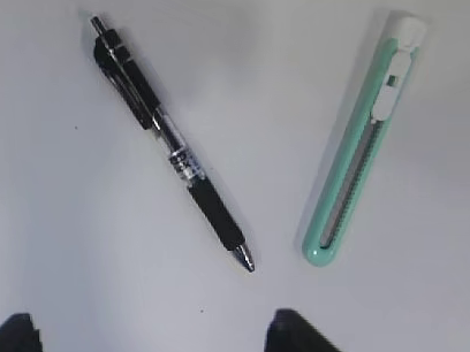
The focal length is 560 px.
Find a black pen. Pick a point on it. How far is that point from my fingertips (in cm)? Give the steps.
Where the fingertips would meet: at (148, 328), depth ≈ 12.1 cm
Black pen: at (112, 55), depth ≈ 26.9 cm
Ahead = object depth − fingertip depth = 26.9 − 12.1 = 14.8 cm
Right of the fingertips ≈ -1.9 cm
Down from the fingertips ≈ -9.9 cm
Straight-line distance = √(ahead² + right² + down²) = √(14.8² + (-1.9)² + (-9.9)²) = 17.9 cm
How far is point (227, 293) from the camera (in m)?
0.297
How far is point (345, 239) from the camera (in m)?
0.294
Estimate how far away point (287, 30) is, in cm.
27.9
